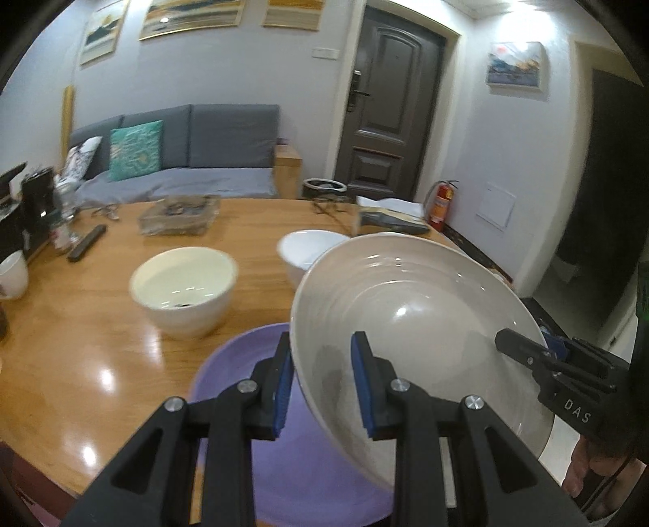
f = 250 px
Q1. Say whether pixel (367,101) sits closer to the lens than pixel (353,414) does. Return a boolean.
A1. False

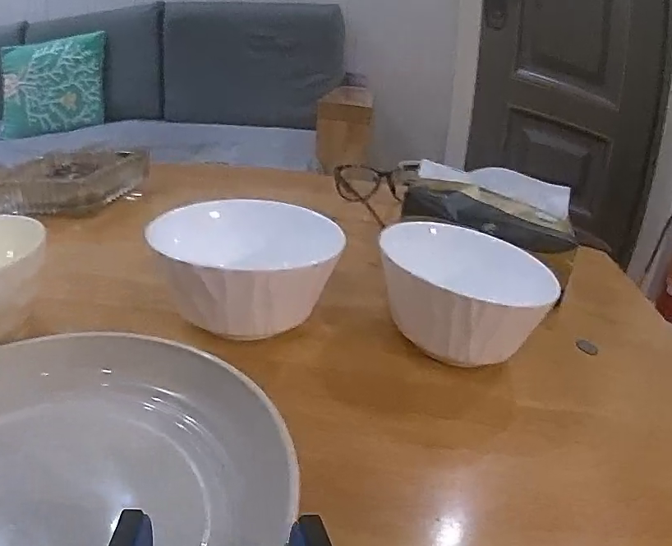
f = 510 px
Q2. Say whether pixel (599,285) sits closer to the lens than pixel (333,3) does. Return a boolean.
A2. True

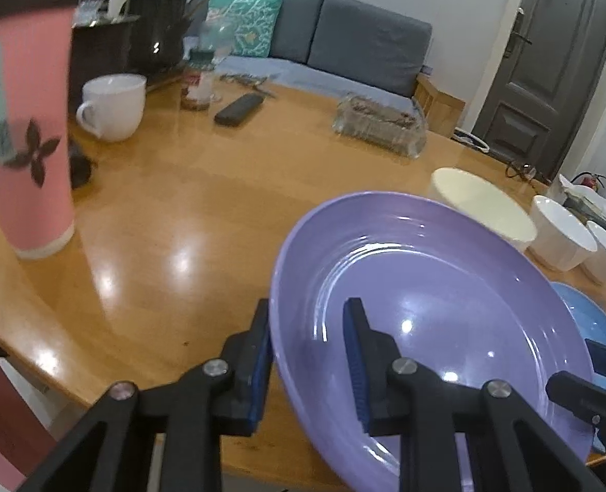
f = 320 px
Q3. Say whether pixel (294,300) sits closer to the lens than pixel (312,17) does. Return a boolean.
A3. True

